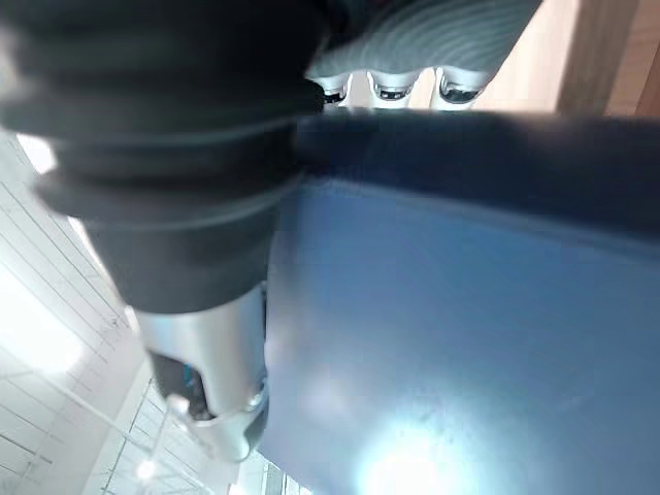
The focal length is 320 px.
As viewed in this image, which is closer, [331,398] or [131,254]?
[131,254]

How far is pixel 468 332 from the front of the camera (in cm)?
6.8

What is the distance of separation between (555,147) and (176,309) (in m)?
0.081

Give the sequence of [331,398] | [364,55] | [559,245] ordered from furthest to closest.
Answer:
[331,398], [364,55], [559,245]

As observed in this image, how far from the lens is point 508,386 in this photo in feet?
0.233

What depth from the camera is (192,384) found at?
0.250 feet

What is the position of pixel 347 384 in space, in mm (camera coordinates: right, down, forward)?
(10, 37, 100)

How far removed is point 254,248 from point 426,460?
0.094 meters

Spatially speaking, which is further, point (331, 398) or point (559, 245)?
point (331, 398)

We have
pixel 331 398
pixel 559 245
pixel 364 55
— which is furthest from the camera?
pixel 331 398

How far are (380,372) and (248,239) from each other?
2.11 inches

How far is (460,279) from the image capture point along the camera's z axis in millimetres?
62

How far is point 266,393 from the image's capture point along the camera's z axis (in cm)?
9.1

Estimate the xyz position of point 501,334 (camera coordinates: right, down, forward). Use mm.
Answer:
(37, 14, 64)

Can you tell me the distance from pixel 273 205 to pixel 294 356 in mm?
58

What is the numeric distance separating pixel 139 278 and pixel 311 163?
41 millimetres

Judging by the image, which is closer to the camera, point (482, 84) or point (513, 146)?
point (513, 146)

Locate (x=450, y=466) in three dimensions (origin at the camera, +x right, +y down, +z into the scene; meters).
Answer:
(0.043, 0.065, 0.104)

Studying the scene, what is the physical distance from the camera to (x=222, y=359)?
0.241ft

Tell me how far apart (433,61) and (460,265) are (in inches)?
2.07

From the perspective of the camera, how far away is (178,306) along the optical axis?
0.064m

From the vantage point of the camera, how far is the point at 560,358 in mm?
61

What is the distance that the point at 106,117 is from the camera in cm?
4.5
